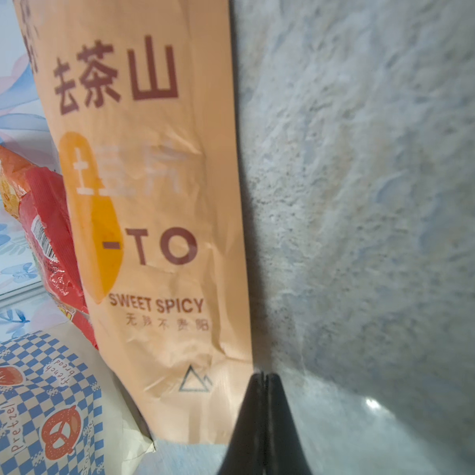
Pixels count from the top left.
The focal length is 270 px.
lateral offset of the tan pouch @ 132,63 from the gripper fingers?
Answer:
From here, 3.7 centimetres to the left.
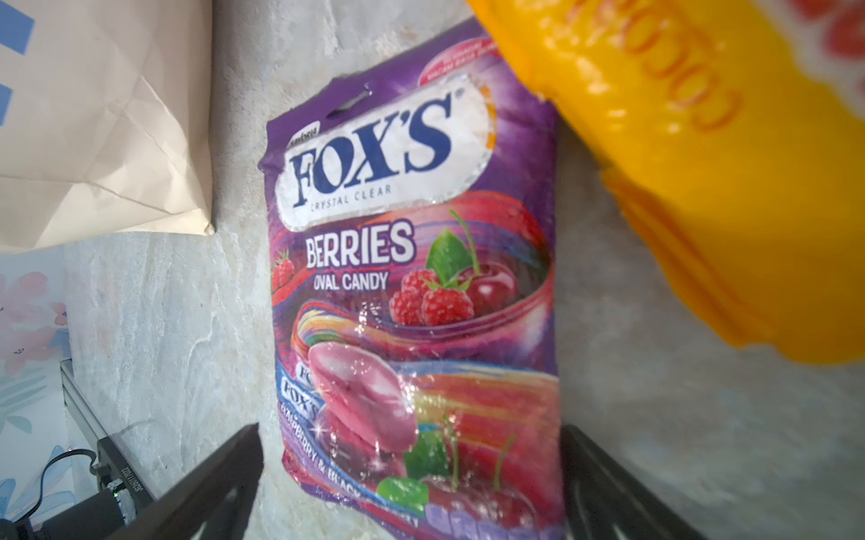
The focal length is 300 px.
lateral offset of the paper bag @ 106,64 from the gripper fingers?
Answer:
From here, 11.8 centimetres to the left.
